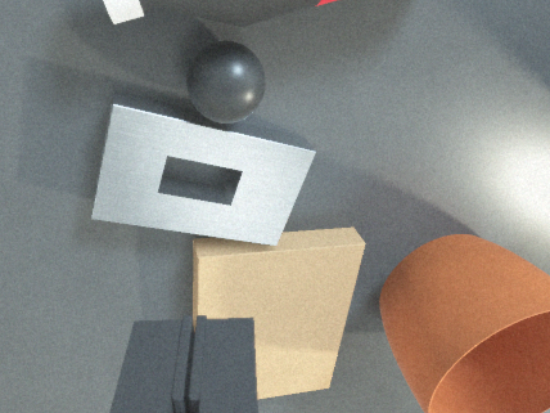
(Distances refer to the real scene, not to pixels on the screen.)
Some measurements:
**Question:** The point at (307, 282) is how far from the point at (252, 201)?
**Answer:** 8.1 centimetres

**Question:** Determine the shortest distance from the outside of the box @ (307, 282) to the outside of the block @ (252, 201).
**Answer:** 0.4 centimetres

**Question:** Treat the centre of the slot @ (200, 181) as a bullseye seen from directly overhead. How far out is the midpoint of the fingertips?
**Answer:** 5.6 centimetres

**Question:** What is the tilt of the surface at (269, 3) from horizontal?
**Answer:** 42 deg

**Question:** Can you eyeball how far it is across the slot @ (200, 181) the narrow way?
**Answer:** 2.3 centimetres

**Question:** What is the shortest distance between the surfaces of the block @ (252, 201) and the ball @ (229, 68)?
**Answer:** 0.4 centimetres

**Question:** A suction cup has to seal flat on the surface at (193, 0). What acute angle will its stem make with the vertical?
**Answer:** 44 deg

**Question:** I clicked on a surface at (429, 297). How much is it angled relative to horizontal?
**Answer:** 84 deg

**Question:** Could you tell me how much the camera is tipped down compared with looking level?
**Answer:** 55 deg

